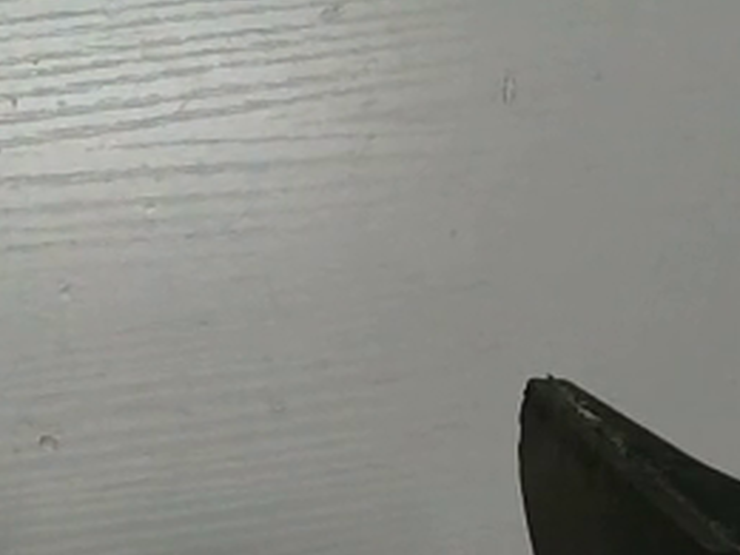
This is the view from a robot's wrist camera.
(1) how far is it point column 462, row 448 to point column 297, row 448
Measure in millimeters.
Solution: 42mm
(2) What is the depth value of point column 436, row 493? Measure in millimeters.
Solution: 276mm
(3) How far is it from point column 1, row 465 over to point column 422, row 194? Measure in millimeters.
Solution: 119mm
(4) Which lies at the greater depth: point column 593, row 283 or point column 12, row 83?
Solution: point column 593, row 283
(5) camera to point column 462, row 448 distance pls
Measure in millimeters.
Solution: 279mm
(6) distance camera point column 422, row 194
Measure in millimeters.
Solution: 279mm
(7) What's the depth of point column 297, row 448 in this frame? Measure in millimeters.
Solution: 266mm
